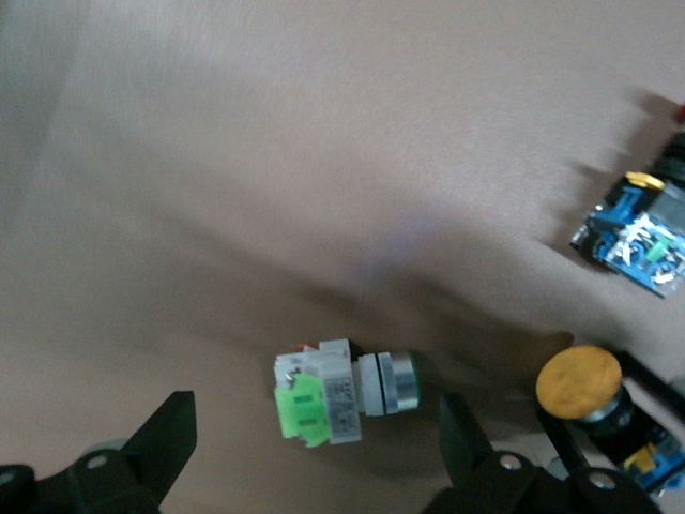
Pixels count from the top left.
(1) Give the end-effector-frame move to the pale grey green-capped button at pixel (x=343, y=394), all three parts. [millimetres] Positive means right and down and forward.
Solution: +9, -4, +13
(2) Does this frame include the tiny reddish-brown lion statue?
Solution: no
